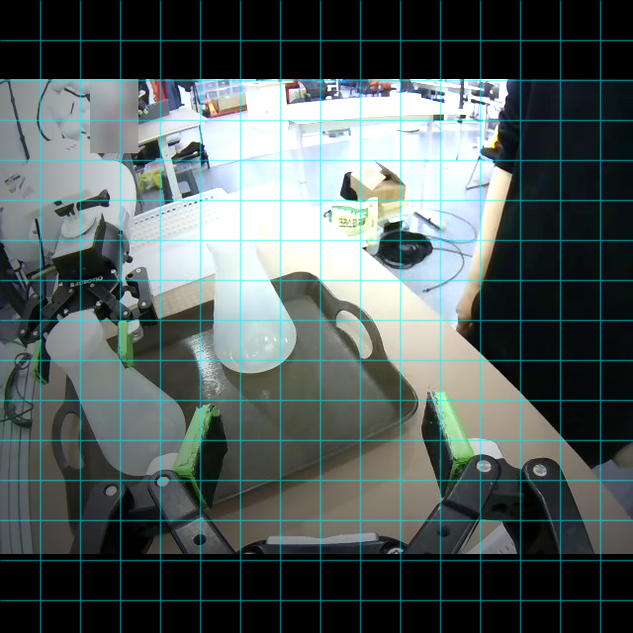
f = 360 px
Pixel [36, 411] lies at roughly 0.39 m from the camera.
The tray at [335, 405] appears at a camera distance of 0.39 m.
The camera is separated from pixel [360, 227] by 2.03 m.
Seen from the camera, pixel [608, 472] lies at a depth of 1.01 m.
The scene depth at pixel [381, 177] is 2.14 m.
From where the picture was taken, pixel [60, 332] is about 0.24 m away.
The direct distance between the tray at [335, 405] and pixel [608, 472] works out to 1.40 m.
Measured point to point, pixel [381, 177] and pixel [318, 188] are 1.04 m apart.
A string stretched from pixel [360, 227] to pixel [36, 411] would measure 1.89 m.
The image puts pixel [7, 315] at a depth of 2.00 m.
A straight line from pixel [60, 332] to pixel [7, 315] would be 2.78 m long.
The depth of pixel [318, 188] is 3.06 m.
